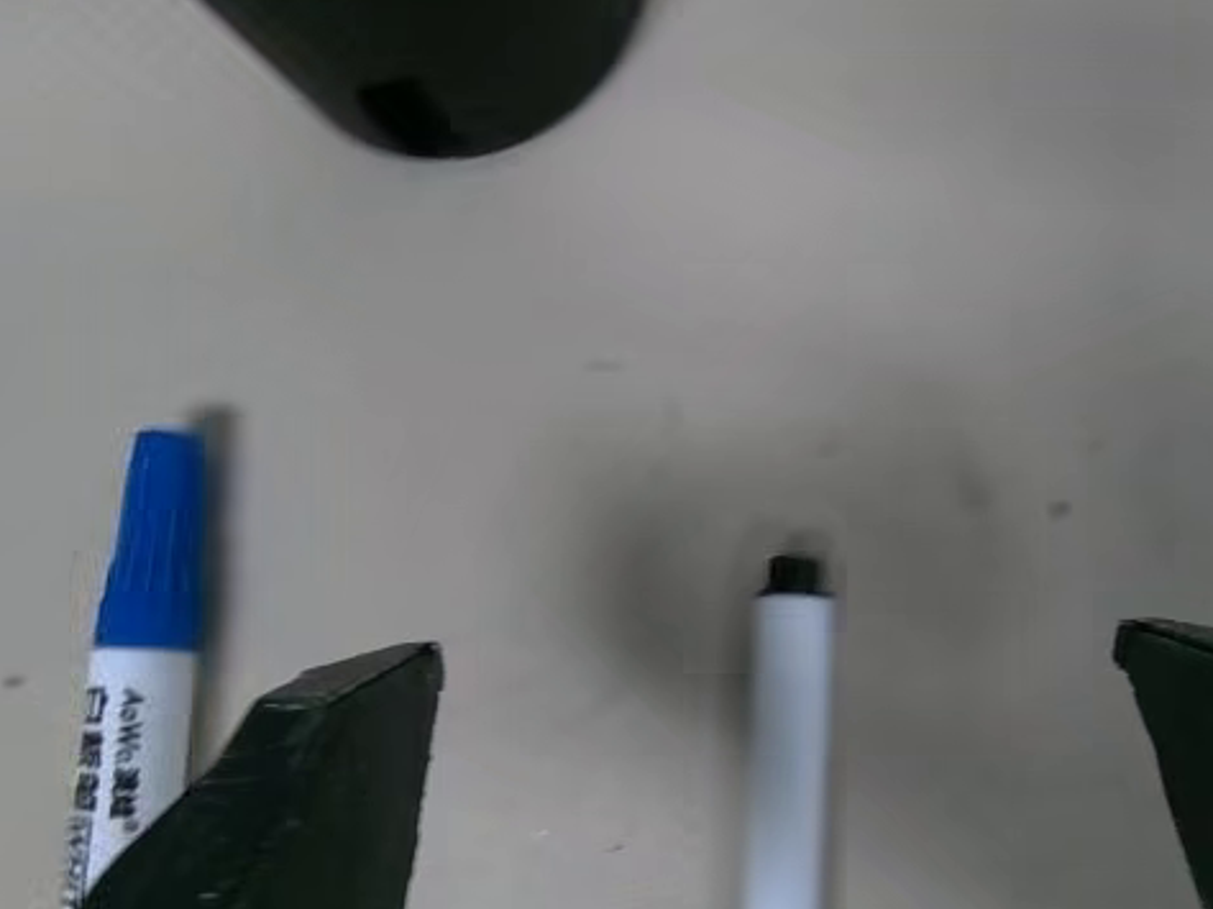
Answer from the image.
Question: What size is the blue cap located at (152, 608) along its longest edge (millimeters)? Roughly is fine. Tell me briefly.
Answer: It comes to about 31mm.

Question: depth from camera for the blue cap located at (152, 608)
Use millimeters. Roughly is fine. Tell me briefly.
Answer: Depth: 142mm.

